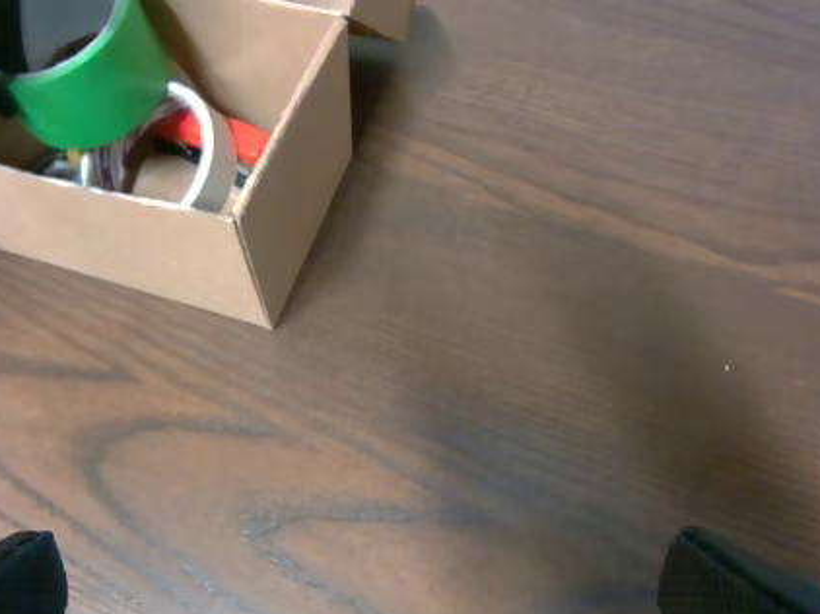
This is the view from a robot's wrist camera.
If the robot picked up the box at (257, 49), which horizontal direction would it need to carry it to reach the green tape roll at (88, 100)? left
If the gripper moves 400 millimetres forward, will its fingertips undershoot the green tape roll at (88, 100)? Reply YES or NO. NO
